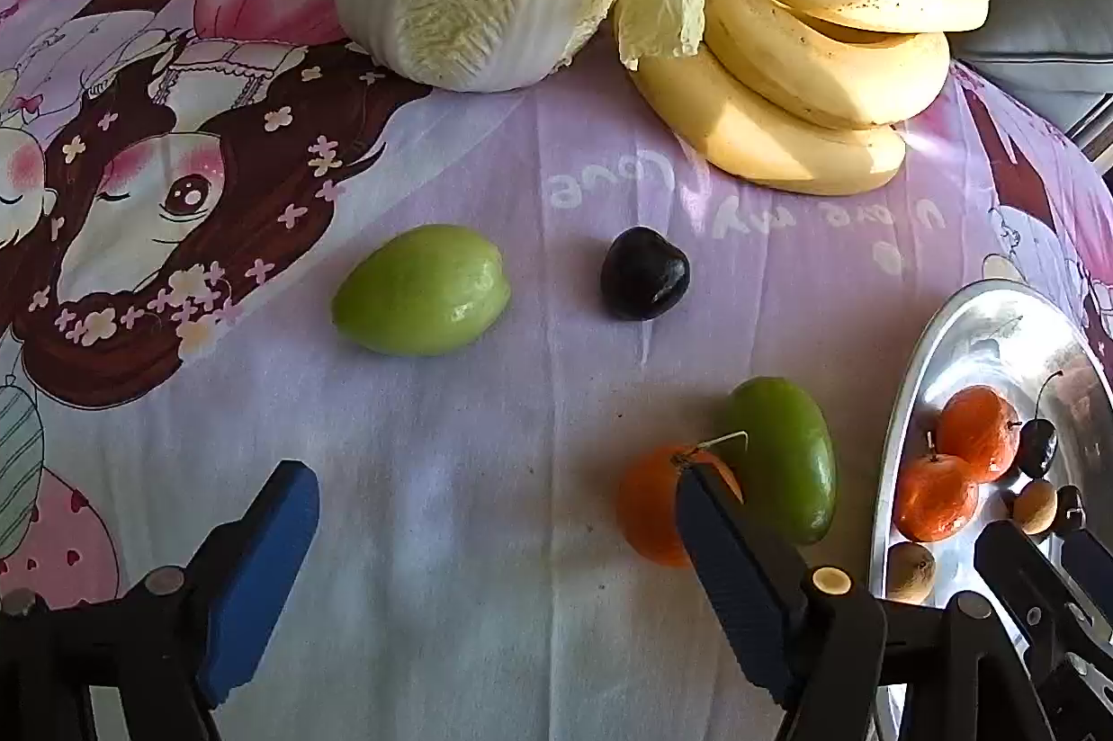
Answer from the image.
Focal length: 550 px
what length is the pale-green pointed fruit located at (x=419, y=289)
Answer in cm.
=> 5 centimeters or so.
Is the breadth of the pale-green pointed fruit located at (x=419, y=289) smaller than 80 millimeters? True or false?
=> True
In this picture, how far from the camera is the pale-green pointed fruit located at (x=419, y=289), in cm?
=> That's 16 centimeters.
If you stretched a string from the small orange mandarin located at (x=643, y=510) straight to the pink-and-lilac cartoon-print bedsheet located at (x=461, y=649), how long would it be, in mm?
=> Roughly 68 millimeters in a straight line.
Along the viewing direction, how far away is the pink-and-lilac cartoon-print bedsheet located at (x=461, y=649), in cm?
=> Its depth is about 14 centimeters.
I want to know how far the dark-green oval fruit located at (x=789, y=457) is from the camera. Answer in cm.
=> About 14 centimeters from the camera.
